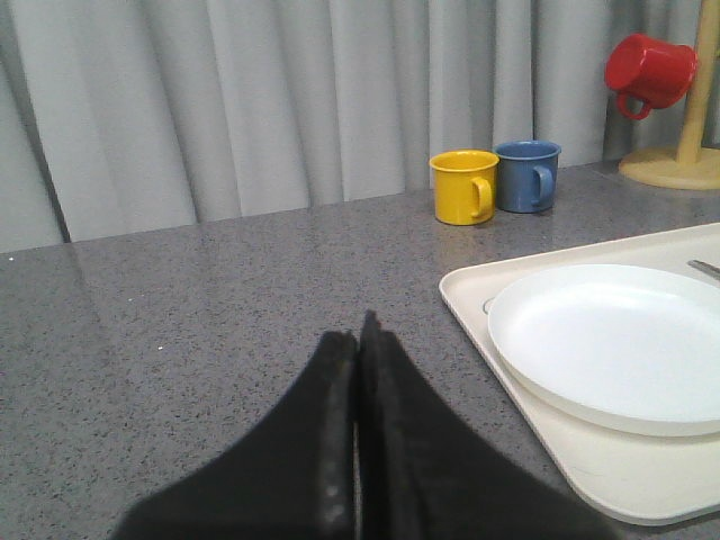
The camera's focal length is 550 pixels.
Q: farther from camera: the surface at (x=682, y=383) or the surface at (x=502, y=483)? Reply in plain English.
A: Comparing the surface at (x=502, y=483) and the surface at (x=682, y=383), the more distant object is the surface at (x=682, y=383).
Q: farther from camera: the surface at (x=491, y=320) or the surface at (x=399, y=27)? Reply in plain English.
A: Comparing the surface at (x=399, y=27) and the surface at (x=491, y=320), the more distant object is the surface at (x=399, y=27).
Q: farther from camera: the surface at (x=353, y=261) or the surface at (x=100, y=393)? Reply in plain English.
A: Comparing the surface at (x=100, y=393) and the surface at (x=353, y=261), the more distant object is the surface at (x=353, y=261).
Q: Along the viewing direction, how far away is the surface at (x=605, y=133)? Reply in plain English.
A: In this image, the depth of the surface at (x=605, y=133) is roughly 0.792 m.
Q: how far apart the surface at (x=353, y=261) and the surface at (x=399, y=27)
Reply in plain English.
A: Straight-line distance, the surface at (x=353, y=261) to the surface at (x=399, y=27): 0.313 m.
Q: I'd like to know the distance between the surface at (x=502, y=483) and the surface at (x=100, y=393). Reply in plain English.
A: The segment joining the surface at (x=502, y=483) and the surface at (x=100, y=393) has a length of 0.406 m.
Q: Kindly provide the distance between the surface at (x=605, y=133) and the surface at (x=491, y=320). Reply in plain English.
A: The surface at (x=491, y=320) lies at a distance from the surface at (x=605, y=133) of about 0.501 m.
